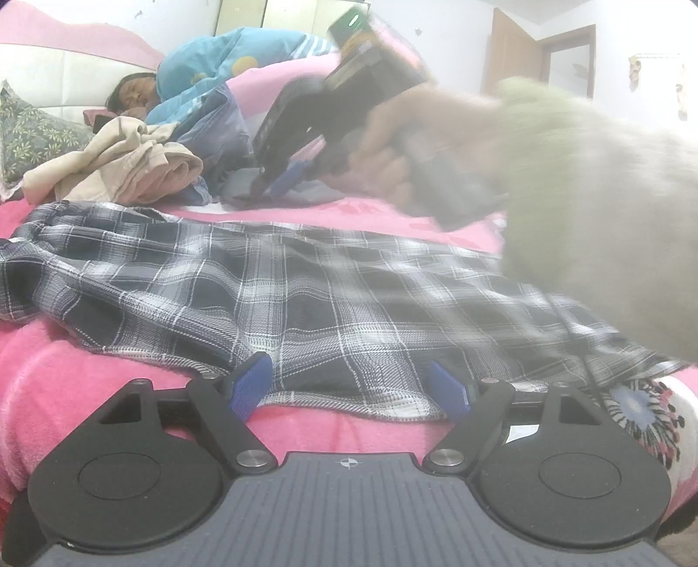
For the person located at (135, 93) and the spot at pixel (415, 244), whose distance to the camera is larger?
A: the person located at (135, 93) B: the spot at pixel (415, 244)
A

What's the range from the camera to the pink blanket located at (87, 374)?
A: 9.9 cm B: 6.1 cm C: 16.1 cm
A

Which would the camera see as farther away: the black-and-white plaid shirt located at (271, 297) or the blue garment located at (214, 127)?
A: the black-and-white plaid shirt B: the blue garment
B

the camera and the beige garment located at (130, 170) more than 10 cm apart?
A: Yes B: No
A

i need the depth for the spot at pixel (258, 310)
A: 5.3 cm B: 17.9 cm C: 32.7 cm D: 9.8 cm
B

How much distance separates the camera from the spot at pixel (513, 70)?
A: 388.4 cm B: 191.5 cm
B

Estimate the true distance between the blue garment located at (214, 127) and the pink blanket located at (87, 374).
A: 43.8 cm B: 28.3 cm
A

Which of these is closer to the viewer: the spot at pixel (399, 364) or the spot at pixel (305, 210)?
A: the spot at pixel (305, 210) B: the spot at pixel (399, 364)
B

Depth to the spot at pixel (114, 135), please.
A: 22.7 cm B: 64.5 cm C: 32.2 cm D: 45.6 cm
C

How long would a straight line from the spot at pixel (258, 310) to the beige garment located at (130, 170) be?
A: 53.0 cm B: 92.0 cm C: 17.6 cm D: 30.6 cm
D

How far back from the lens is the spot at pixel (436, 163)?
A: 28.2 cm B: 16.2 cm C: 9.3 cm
B

